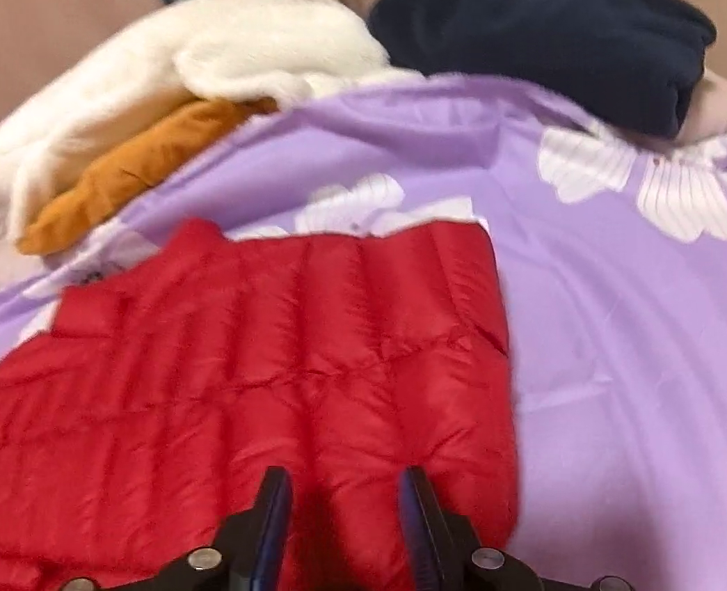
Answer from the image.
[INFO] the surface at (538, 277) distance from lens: 22.0 centimetres.
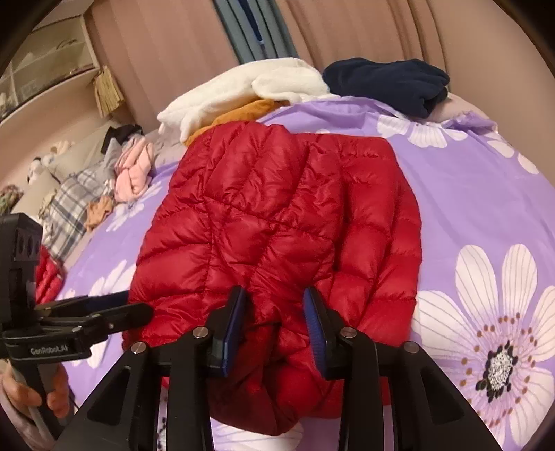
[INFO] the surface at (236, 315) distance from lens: 9.1 centimetres.
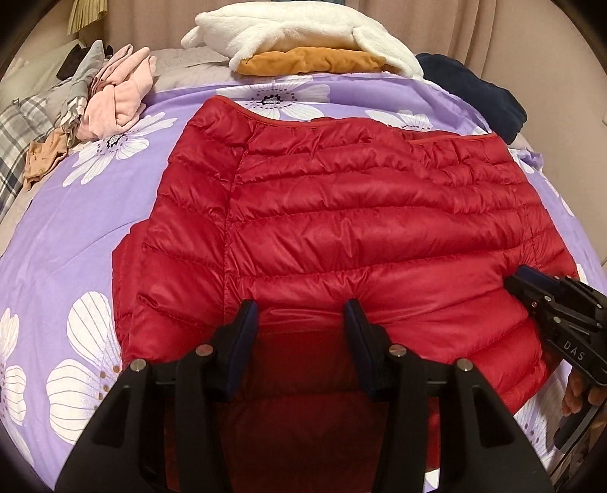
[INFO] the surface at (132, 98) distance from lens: 35.4 centimetres.
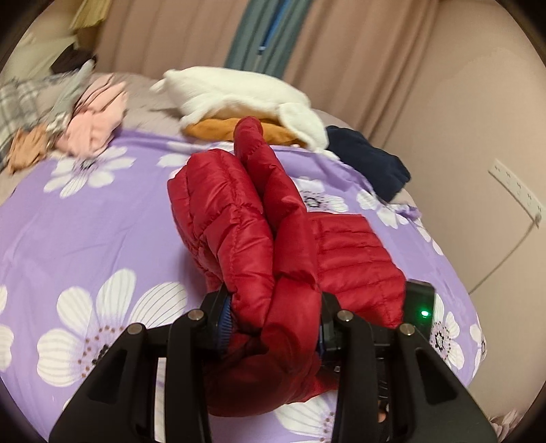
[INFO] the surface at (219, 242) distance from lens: 10.6 centimetres.
